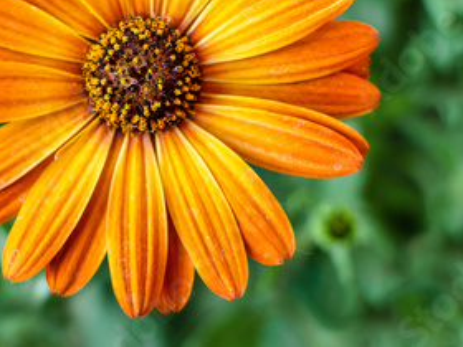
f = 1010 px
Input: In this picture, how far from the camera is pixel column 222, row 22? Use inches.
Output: 5 inches
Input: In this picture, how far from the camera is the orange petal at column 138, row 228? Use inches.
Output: 5 inches
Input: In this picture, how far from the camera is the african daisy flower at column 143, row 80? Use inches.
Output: 5 inches
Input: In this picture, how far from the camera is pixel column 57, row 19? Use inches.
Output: 5 inches
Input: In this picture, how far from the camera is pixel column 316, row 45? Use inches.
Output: 5 inches
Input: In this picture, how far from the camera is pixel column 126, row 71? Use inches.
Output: 5 inches
